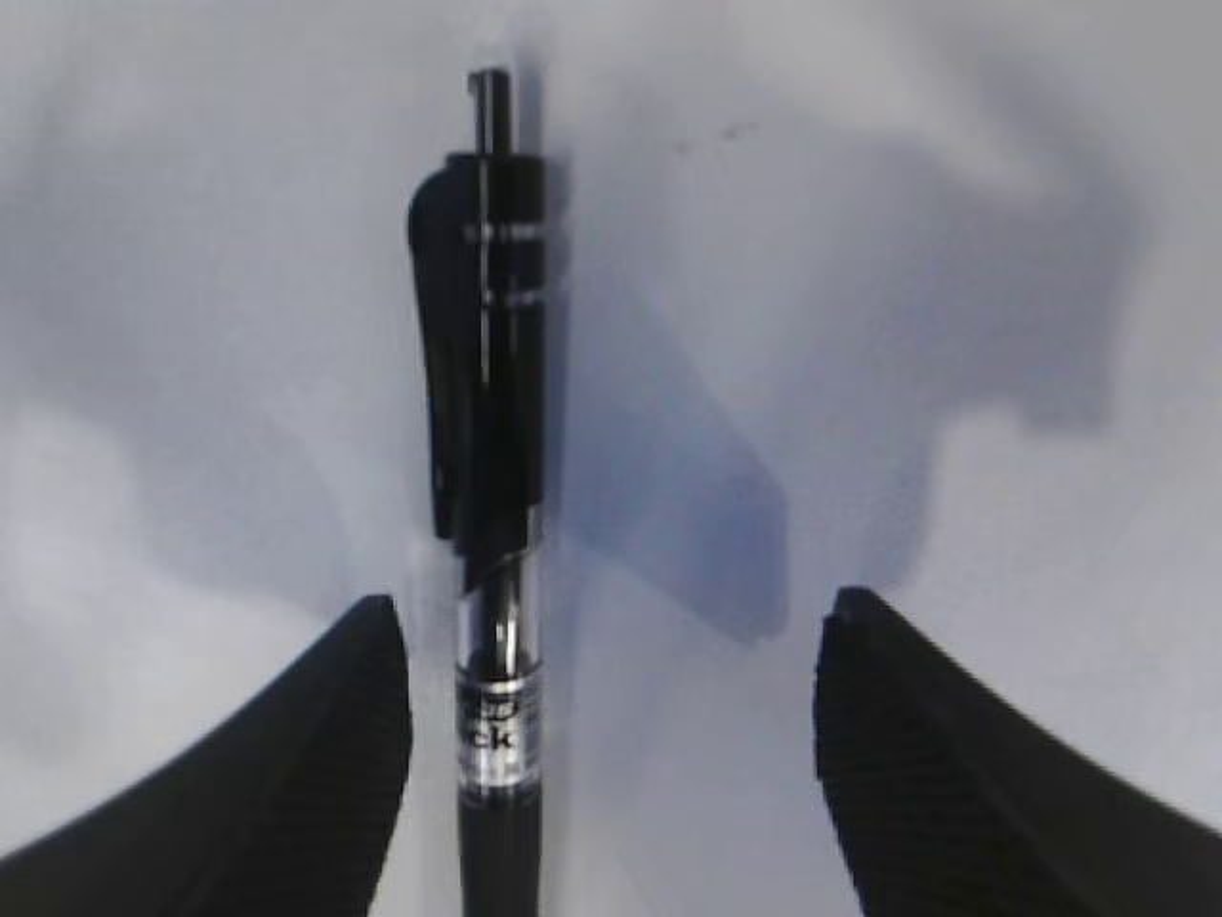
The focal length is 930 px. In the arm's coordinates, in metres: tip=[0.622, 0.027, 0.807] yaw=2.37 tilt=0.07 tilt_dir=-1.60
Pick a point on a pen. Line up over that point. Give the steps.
Pen: pixel (493, 497)
Where the gripper would land: (607, 584)
Error right in the picture ≈ -0.015 m
Error up in the picture ≈ 0.016 m
Picture right, in the arm's axes = (cos(yaw), sin(yaw)) = (cos(2.37), sin(2.37)) = (-0.717, 0.697)
Picture up, in the arm's axes = (-sin(yaw), cos(yaw)) = (-0.697, -0.717)
Move = error right · picture right + error up · picture up = -0.015 · (-0.717, 0.697) + 0.016 · (-0.697, -0.717) = (0.000, -0.022) m
New position = tip + move = (0.622, 0.027) + (0.000, -0.022) = (0.622, 0.005) m
Length of the move = √(0.000² + (-0.022)²) = 0.022 m
Lined up before moving (within 0.02 m)? 0.022 ≥ 0.02, so no
